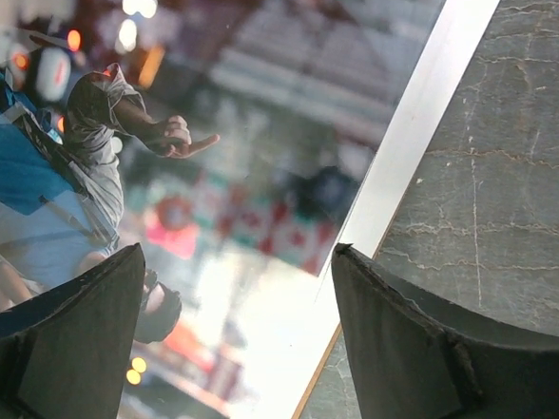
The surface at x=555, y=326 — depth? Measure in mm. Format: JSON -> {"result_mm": 177}
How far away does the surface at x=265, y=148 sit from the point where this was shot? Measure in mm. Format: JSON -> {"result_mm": 183}
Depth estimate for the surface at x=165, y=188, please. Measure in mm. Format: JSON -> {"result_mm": 196}
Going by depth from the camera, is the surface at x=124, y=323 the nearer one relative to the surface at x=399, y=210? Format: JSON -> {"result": true}
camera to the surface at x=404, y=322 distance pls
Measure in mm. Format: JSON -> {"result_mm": 86}
